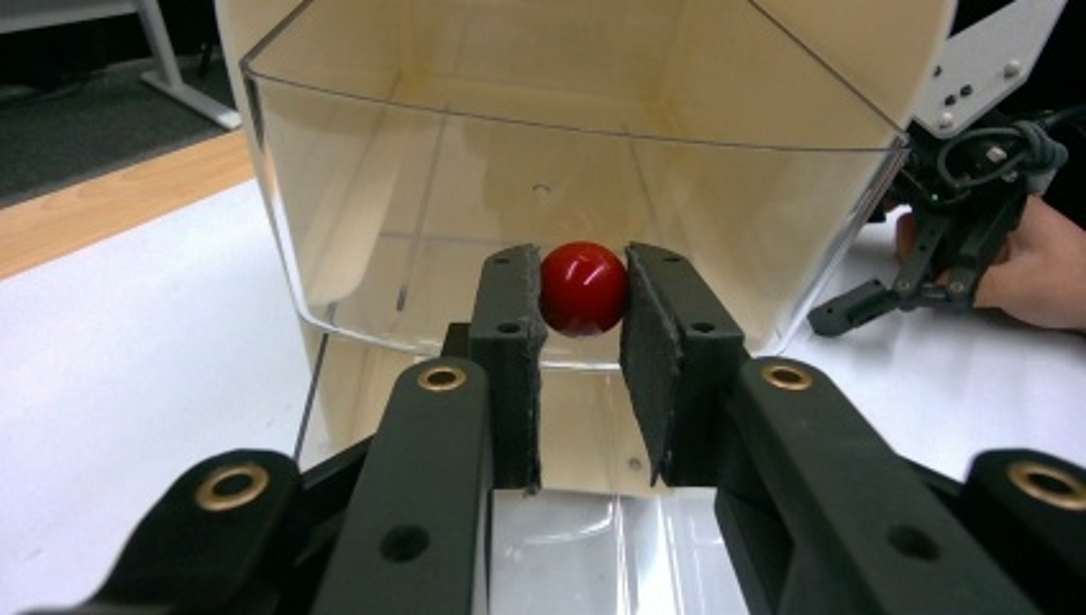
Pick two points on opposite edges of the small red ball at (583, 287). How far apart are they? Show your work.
Actual size ≈ 1.8 cm
Opposite edges: (583, 242), (583, 334)
Size in the image = 334 - 242 = 92 px
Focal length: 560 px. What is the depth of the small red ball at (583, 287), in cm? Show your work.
Distance from the camera = focal length × actual size / size in the image = 560 × 1.8 / 92 = 11.0 cm
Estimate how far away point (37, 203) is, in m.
0.34
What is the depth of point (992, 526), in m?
0.06
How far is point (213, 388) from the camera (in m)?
0.24
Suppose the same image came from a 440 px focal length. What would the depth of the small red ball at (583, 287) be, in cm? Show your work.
Distance from the camera = focal length × actual size / size in the image = 440 × 1.8 / 92 = 8.6 cm
